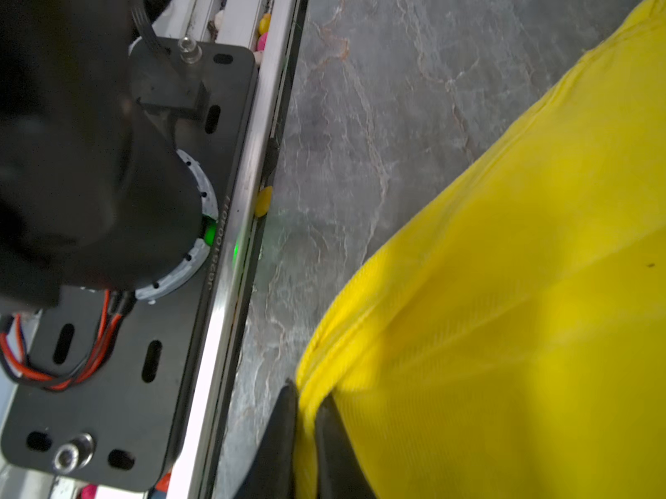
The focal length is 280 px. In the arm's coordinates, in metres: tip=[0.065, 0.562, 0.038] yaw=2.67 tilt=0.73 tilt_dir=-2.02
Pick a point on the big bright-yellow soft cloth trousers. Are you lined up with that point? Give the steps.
Big bright-yellow soft cloth trousers: pixel (574, 354)
Where the gripper would land if lowered straight down: (300, 403)
Offset right in the picture ≈ 0.112 m
Offset up in the picture ≈ 0.014 m
Picture right, in the arm's axes = (cos(yaw), sin(yaw)) = (cos(2.67), sin(2.67)) = (-0.891, 0.454)
Picture up, in the arm's axes = (-sin(yaw), cos(yaw)) = (-0.454, -0.891)
Move = offset right × picture right + offset up × picture up = 0.112 × (-0.891, 0.454) + 0.014 × (-0.454, -0.891) = (-0.106, 0.038) m
New position = tip + move = (0.065, 0.562) + (-0.106, 0.038) = (-0.041, 0.600) m
Distance to move = √((-0.106)² + 0.038²) = 0.113 m
Lined up (within 0.02 m)? 0.113 ≥ 0.02, so no
